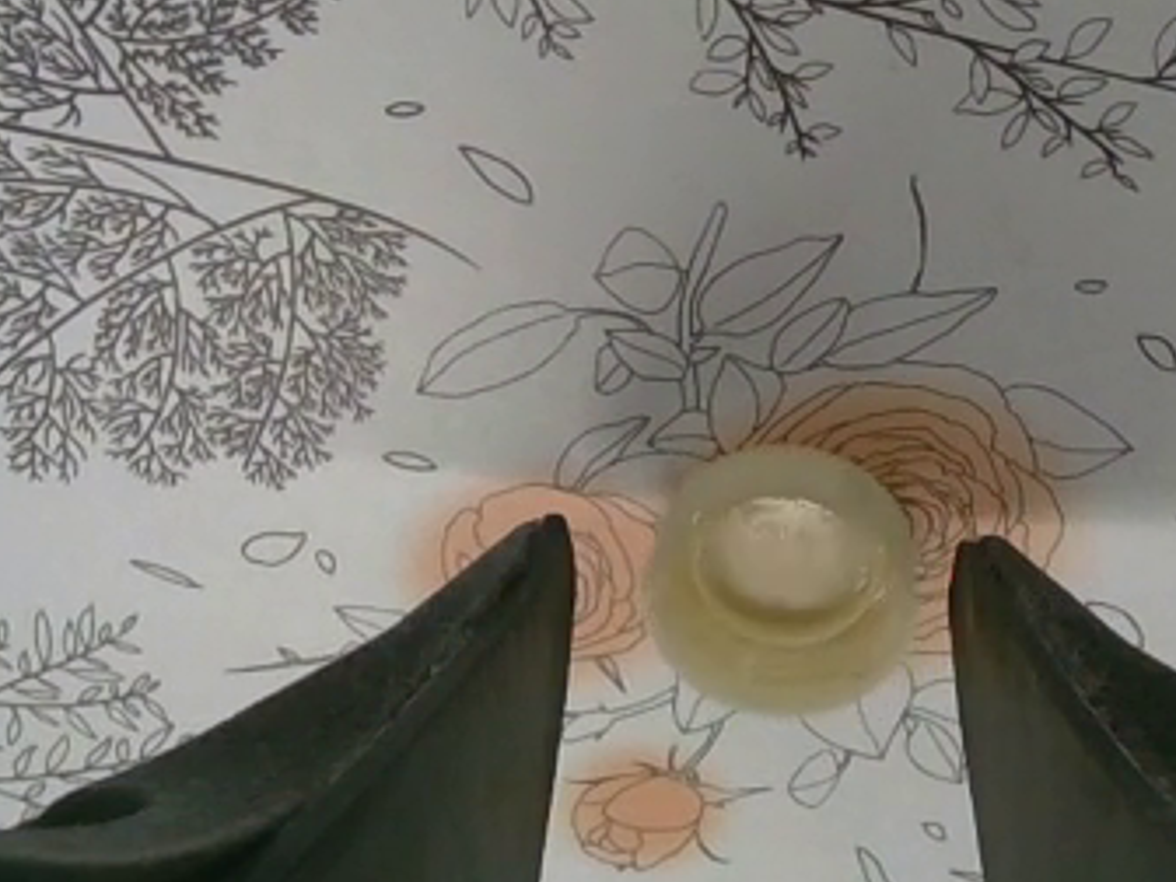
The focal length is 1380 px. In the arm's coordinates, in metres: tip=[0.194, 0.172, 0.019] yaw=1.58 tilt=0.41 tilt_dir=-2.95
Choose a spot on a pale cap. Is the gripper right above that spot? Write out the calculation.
Pale cap: pixel (775, 568)
Spot straight below the gripper: (761, 529)
Error right in the picture ≈ 0.001 m
Error up in the picture ≈ -0.004 m
Picture right, in the arm's axes = (cos(yaw), sin(yaw)) = (cos(1.58), sin(1.58)) = (-0.009, 1.000)
Picture up, in the arm's axes = (-sin(yaw), cos(yaw)) = (-1.000, -0.009)
Move = error right · picture right + error up · picture up = 0.001 · (-0.009, 1.000) + (-0.004) · (-1.000, -0.009) = (0.004, 0.001) m
Goal = tip + move = (0.194, 0.172) + (0.004, 0.001) = (0.198, 0.173) m
Length of the move = √(0.004² + 0.001²) = 0.004 m
Lined up (within 0.02 m)? 0.004 < 0.02, so yes
